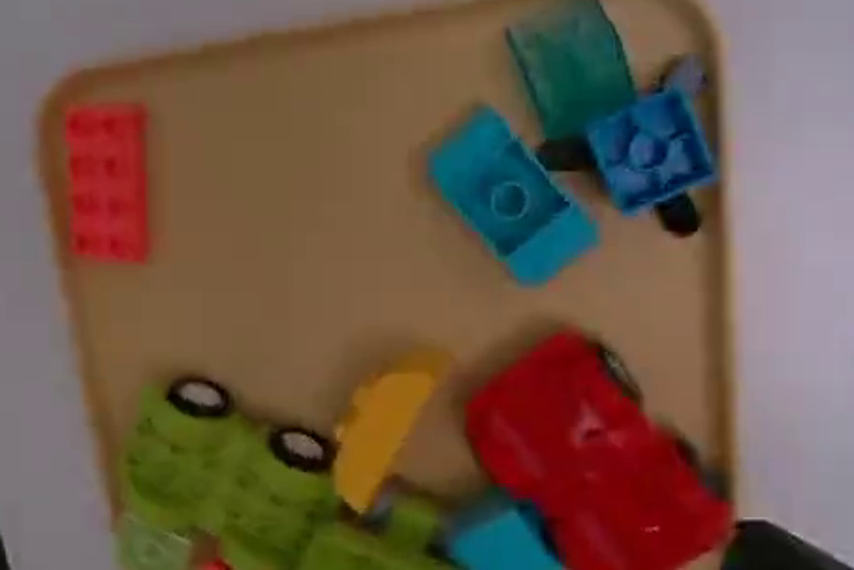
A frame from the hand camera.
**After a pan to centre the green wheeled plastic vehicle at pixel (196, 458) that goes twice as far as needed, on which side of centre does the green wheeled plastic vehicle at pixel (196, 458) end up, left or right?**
Right.

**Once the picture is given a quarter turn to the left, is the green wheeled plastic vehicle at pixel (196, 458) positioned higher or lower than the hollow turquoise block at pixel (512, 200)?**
Lower.

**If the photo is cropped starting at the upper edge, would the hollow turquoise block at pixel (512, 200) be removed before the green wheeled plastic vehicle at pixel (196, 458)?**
Yes.

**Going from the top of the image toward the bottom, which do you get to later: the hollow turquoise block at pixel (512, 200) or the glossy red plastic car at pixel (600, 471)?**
The glossy red plastic car.

